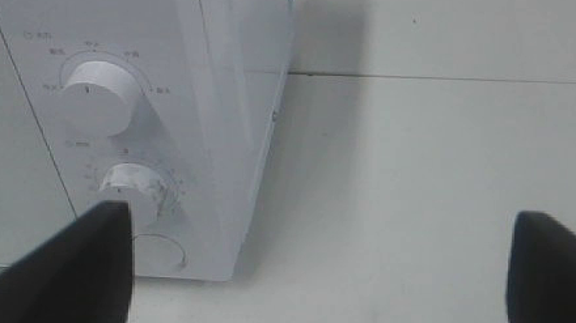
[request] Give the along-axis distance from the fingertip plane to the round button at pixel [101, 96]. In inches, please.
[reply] 7.9 inches.
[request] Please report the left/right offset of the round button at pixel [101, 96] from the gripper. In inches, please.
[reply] Left by 4.2 inches.
